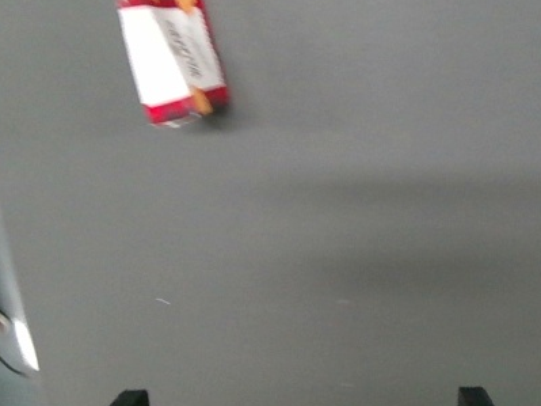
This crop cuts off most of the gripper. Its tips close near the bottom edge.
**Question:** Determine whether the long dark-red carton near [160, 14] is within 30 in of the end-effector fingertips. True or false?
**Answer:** True.

